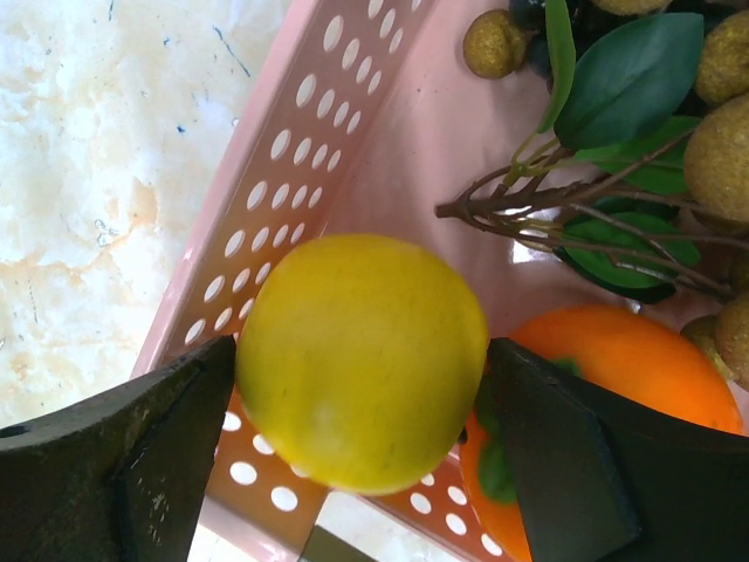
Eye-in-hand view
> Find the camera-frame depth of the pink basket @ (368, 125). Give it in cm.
~17.5 cm.
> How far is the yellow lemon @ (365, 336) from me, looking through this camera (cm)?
~11.2 cm.
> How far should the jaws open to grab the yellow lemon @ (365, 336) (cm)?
~6.5 cm.
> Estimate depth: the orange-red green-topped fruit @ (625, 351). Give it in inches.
~5.0 in.
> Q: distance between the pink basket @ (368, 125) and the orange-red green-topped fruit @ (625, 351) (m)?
~0.118 m.
